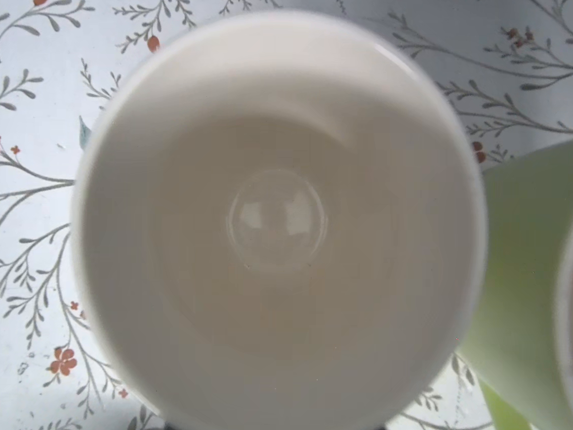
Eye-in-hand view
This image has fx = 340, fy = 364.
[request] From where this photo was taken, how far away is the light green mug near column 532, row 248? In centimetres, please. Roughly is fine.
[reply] 8 cm
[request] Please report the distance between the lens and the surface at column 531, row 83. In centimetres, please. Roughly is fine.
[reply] 16 cm
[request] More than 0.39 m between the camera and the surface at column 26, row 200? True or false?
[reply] False
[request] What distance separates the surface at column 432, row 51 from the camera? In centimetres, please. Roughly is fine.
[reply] 16 cm
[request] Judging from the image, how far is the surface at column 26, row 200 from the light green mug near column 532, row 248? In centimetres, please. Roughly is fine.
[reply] 20 cm
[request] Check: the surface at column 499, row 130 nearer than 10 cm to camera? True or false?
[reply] False
